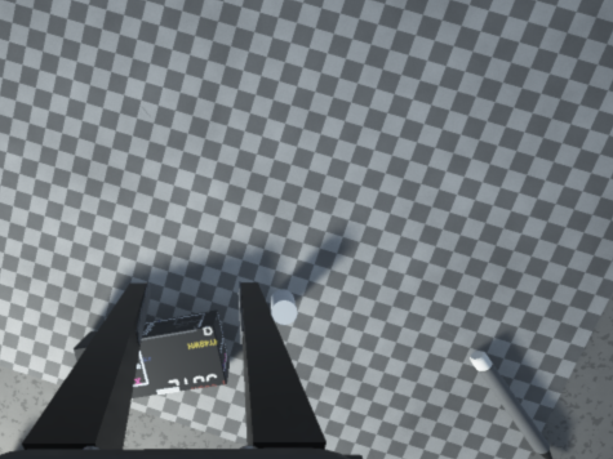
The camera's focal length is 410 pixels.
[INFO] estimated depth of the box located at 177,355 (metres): 0.238
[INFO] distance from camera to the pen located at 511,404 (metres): 0.287
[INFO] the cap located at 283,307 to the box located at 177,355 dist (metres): 0.072
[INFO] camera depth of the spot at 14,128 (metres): 0.229
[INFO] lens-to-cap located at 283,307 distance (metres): 0.246
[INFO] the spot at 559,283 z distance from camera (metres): 0.287
